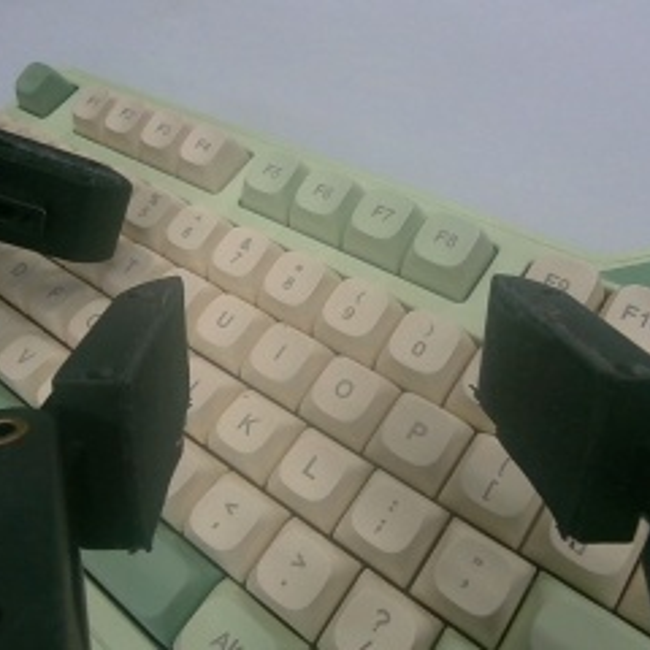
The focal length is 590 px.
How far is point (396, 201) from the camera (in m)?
0.15
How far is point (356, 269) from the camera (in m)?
0.16
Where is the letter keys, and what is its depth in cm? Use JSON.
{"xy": [337, 402], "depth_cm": 13.5}
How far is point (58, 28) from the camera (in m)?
0.34
